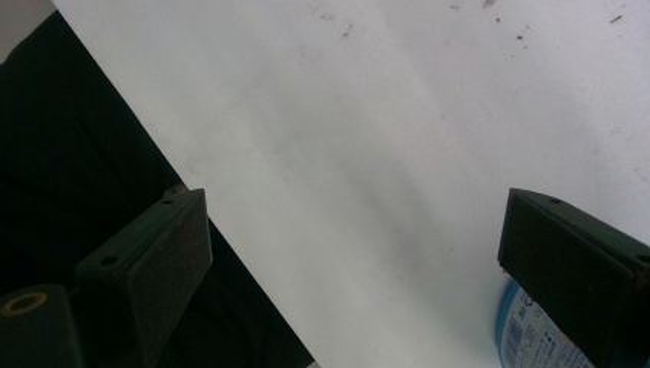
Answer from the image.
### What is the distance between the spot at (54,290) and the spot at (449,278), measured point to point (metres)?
0.176 m.

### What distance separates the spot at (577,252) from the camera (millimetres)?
70 mm.

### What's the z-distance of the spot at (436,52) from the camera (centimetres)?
16.3 cm.

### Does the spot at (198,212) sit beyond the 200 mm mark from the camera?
No.

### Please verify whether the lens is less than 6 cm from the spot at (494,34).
No.

